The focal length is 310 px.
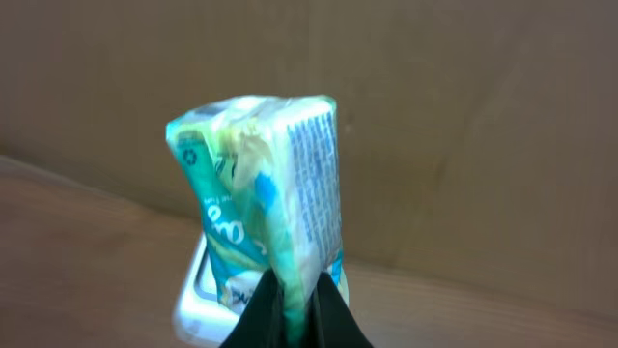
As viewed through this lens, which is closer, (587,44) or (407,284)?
(587,44)

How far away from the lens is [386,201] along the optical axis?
370mm

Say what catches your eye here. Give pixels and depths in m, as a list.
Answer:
- white scanner (193, 300): 0.328 m
- held packet (266, 202): 0.071 m

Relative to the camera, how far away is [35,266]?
403 millimetres

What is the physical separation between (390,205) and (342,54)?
7.67 inches

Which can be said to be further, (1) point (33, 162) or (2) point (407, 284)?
(1) point (33, 162)

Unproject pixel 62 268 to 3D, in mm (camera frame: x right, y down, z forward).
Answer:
(-317, 124, 403)

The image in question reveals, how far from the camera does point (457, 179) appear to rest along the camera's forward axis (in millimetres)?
319

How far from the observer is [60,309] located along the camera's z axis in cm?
36.9

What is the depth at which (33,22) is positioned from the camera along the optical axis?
12.45 inches

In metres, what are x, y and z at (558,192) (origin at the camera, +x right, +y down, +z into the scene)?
(0.246, 0.020, 0.302)

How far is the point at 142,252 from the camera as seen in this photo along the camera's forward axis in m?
0.424

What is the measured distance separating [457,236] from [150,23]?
1.328 ft

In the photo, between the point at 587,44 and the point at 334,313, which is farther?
the point at 587,44

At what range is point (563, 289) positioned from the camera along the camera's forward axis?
0.403 metres

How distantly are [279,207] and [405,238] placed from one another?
0.376 meters

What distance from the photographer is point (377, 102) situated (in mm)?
276

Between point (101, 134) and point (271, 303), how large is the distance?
451 mm
